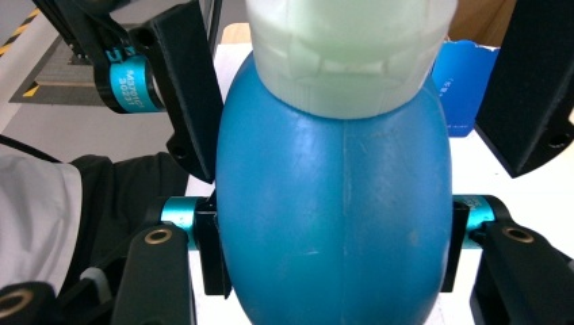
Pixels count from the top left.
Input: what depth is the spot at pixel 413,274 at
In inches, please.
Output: The spot at pixel 413,274 sits about 2.2 in away.
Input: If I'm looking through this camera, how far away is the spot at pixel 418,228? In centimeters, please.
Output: It's about 5.5 cm away.
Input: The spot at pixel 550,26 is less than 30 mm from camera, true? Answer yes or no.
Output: No
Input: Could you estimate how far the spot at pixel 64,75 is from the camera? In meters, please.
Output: 1.745 m.
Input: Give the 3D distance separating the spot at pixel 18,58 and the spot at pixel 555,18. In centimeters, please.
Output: Looks like 242.9 cm.
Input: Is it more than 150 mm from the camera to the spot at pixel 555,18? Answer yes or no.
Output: No
